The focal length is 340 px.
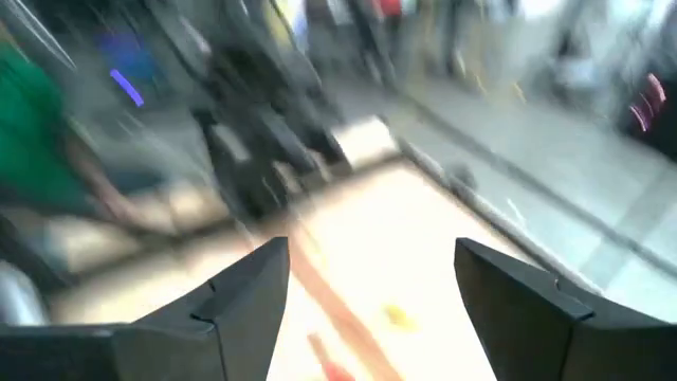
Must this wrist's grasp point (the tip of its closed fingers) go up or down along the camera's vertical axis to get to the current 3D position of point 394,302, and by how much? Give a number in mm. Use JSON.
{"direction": "down", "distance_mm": 160}

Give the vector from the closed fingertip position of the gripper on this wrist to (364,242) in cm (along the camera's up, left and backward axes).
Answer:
(-7.9, -2.6, -53.7)

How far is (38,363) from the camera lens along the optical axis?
1.40 inches

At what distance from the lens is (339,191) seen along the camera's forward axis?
75.6 cm

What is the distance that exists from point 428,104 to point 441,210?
2516 millimetres

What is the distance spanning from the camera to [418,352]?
493mm

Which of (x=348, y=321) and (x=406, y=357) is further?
(x=348, y=321)

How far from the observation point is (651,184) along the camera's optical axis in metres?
2.249

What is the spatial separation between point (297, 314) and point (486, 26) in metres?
2.989

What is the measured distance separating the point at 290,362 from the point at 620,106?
298.2cm

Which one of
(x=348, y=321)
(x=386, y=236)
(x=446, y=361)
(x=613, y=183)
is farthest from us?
(x=613, y=183)

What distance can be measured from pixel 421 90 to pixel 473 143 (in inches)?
36.26

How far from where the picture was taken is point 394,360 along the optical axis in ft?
1.589

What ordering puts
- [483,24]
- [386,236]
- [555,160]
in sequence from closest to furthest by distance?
[386,236]
[555,160]
[483,24]

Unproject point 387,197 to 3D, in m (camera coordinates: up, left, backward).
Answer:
(-0.014, -0.092, -0.743)

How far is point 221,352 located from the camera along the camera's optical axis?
0.198ft

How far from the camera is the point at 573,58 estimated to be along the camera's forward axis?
8.428ft

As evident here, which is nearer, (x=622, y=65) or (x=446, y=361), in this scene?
(x=446, y=361)

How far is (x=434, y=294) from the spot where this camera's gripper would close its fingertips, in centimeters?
50.0

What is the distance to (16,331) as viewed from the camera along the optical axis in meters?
0.035

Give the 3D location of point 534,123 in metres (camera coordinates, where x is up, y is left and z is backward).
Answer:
(0.559, -1.567, -2.816)

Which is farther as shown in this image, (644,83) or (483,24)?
(483,24)

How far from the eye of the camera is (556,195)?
2.146 m

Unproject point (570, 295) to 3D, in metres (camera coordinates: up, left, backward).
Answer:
(-0.021, -0.045, -0.067)

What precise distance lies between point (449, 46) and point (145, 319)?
334.2cm

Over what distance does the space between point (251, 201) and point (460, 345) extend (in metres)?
0.425

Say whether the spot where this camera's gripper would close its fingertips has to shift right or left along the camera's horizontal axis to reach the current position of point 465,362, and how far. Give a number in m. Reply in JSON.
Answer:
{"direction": "right", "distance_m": 0.161}
